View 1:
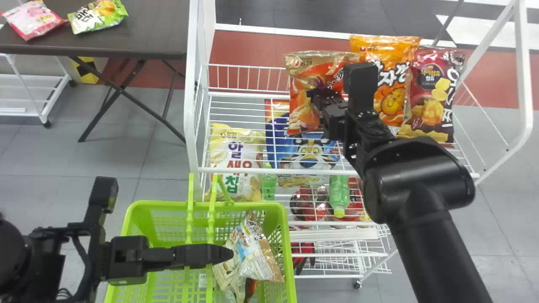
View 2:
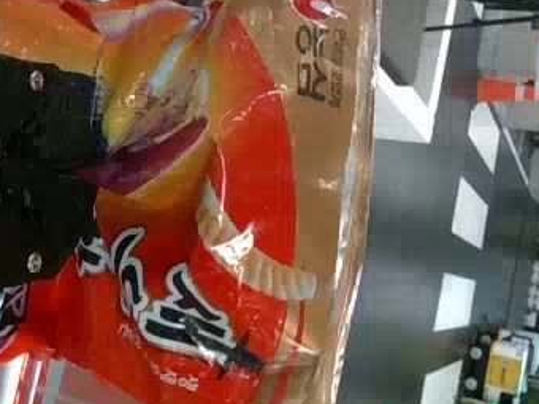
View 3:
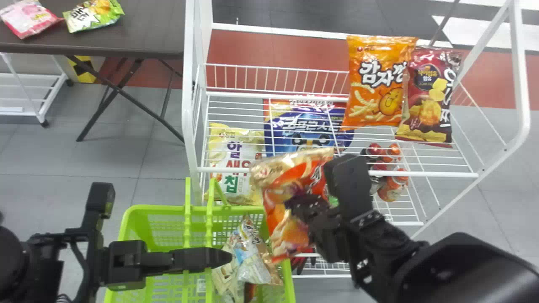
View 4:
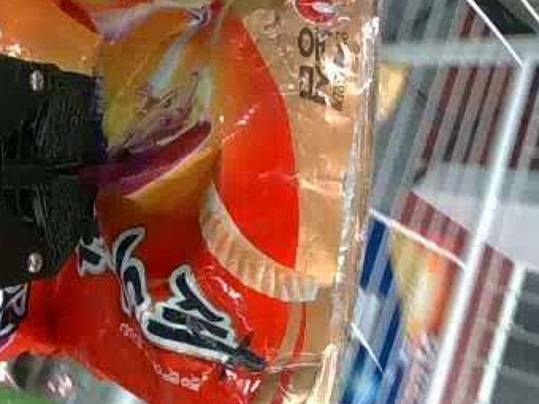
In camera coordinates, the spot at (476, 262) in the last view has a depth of 0.5 m.
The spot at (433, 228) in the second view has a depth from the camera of 5.0 m.
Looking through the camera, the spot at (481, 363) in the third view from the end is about 6.9 m away.
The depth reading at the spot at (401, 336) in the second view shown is 4.8 m.
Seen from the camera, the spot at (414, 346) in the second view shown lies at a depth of 5.1 m.
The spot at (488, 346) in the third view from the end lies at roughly 6.9 m from the camera.
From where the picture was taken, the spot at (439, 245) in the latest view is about 0.5 m away.
